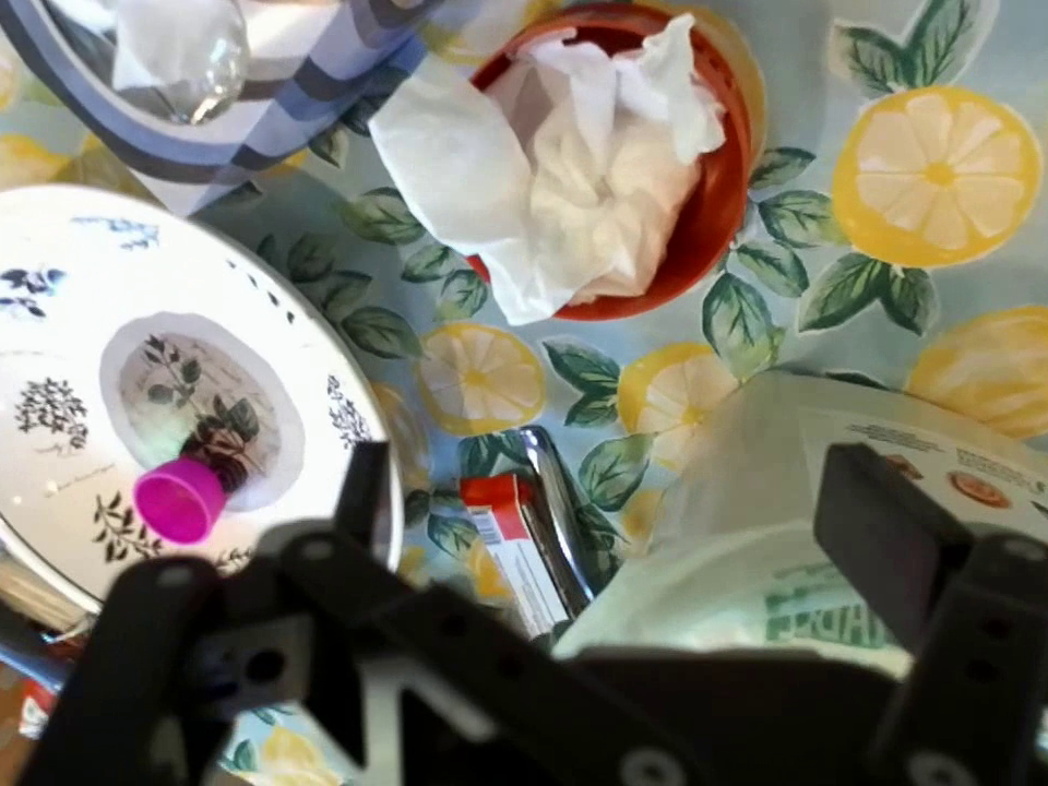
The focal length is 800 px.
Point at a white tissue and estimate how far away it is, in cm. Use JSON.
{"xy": [544, 165], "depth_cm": 33.2}
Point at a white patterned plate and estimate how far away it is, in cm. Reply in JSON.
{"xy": [117, 347], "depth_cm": 51.9}
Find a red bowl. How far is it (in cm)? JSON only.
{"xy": [709, 236], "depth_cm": 32.0}
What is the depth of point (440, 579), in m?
0.54
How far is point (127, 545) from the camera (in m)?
0.57
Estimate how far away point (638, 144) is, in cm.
33.1
